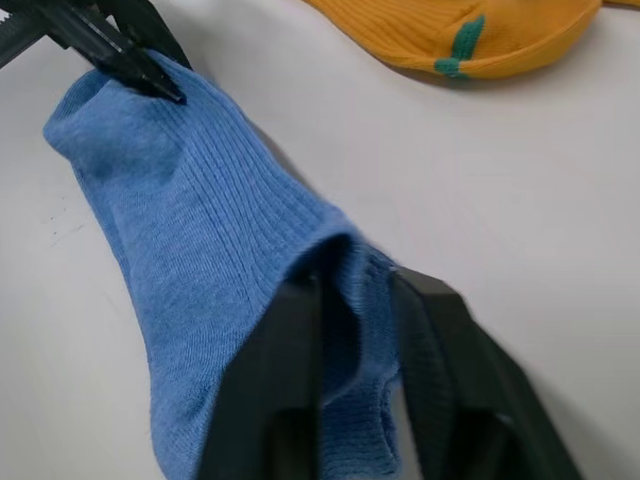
> How far is the spot at (x=427, y=301) from me, looking through this camera? In centimeters, please. Number only.
7.7
> Guess how far the spot at (x=90, y=107) is from the lens. In centimeters, please. Number only.
19.2
> Do you think the spot at (x=89, y=95) or the spot at (x=180, y=440) is closer to the camera?
spot at (x=180, y=440)
> Which of these two is further from the camera: the spot at (x=284, y=129), the spot at (x=613, y=338)?
spot at (x=284, y=129)
